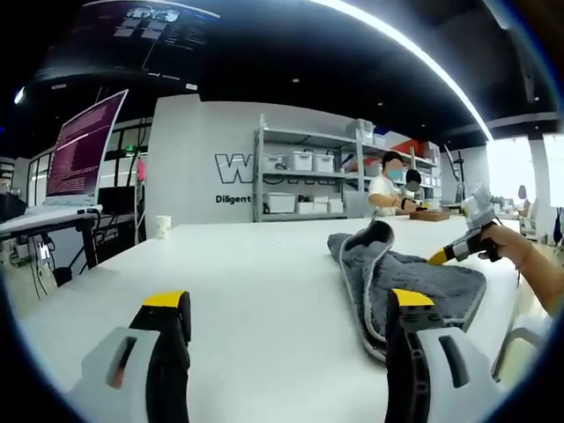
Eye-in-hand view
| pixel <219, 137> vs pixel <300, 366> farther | pixel <219, 137> |
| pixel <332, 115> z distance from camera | 3.2 m |
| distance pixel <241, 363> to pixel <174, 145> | 2.9 m |
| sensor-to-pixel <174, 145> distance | 2.3 m |
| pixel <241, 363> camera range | 0.1 m |
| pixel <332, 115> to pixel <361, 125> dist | 0.8 m |
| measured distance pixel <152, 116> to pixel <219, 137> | 1.5 m |
